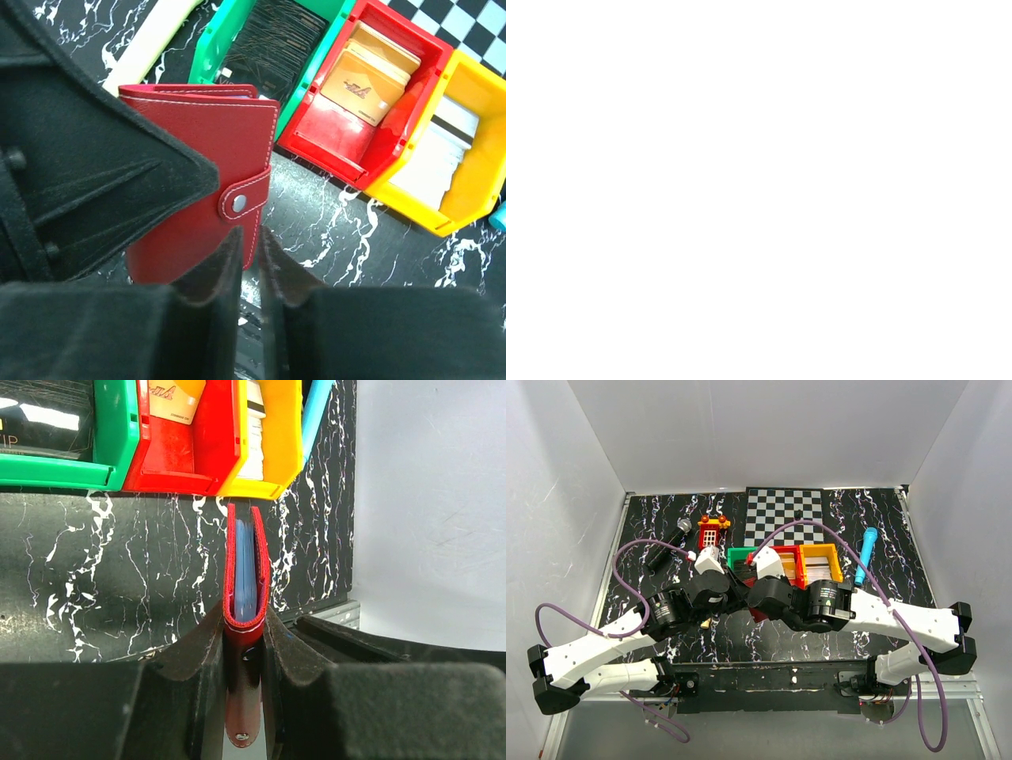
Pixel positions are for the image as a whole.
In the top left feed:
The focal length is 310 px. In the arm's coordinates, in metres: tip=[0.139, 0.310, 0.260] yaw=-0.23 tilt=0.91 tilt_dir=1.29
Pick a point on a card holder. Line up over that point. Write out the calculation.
Card holder: pixel (225, 146)
Going straight down, the gripper lands at: (247, 229)
Error right in the image ≈ -0.013 m
Error up in the image ≈ 0.041 m
Image right, in the arm's axes = (cos(yaw), sin(yaw)) = (cos(-0.23), sin(-0.23)) = (0.974, -0.228)
Image up, in the arm's axes = (-sin(yaw), cos(yaw)) = (0.228, 0.974)
Move = error right × image right + error up × image up = -0.013 × (0.974, -0.228) + 0.041 × (0.228, 0.974) = (-0.003, 0.043) m
New position = tip + move = (0.139, 0.310) + (-0.003, 0.043) = (0.136, 0.353) m
Length of the move = √((-0.003)² + 0.043²) = 0.043 m
Lined up to begin with (within 0.02 m)? 0.043 ≥ 0.02, so no
